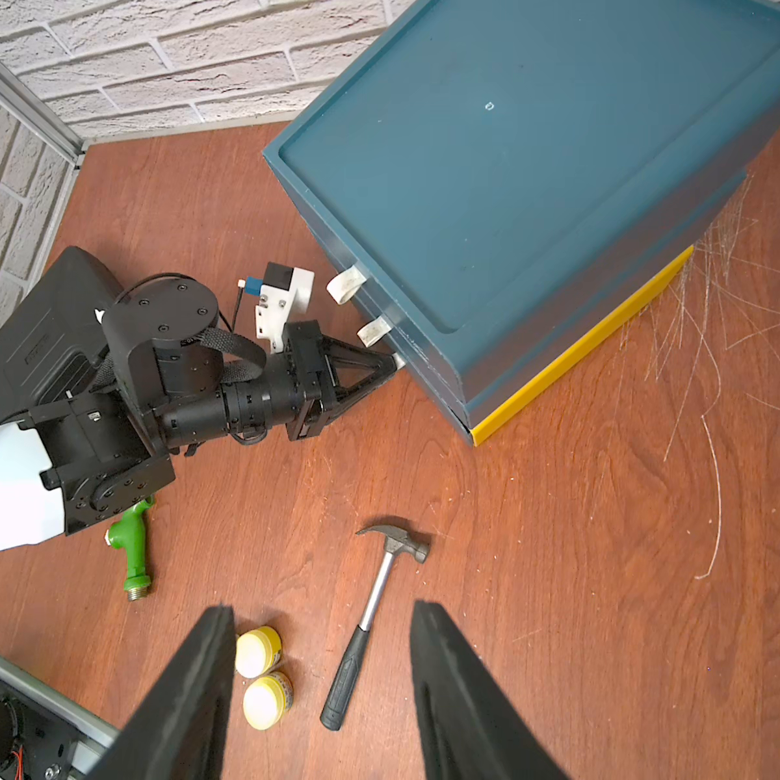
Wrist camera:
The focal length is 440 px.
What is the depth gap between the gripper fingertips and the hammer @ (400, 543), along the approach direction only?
22.4 cm

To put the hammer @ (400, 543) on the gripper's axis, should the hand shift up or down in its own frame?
down

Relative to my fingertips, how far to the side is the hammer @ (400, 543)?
6.4 cm to the right

